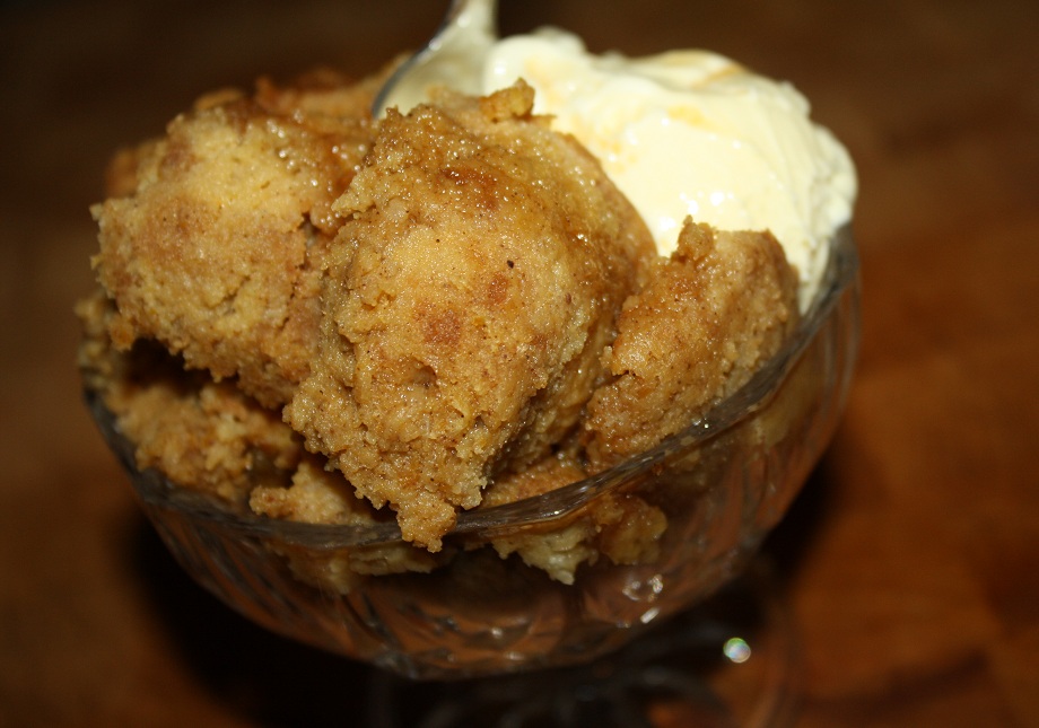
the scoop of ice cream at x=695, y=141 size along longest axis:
2.2 inches
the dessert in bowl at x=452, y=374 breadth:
3.9 inches
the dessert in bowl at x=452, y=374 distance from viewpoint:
8.0 inches
